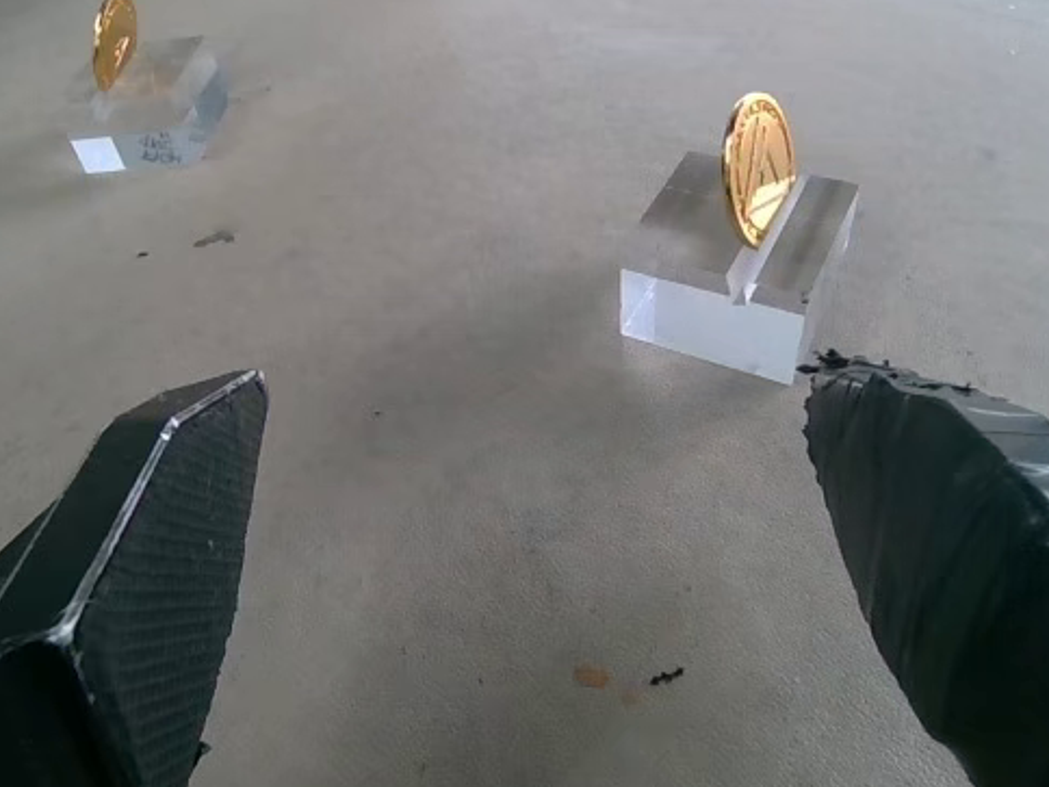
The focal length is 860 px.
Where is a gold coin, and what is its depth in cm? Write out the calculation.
Pixel: (757, 155)
Edge pixels: (753, 94), (765, 232)
Span in pixels = sqrt((765 - 753)^2 + (232 - 94)^2) = 139 px
Actual span ≈ 2.3 cm
Depth = focal length * actual span / span in pixels = 860 * 2.3 / 139 = 14.2 cm
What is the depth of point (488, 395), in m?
0.15
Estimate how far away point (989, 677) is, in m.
0.07
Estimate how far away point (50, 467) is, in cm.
15.3
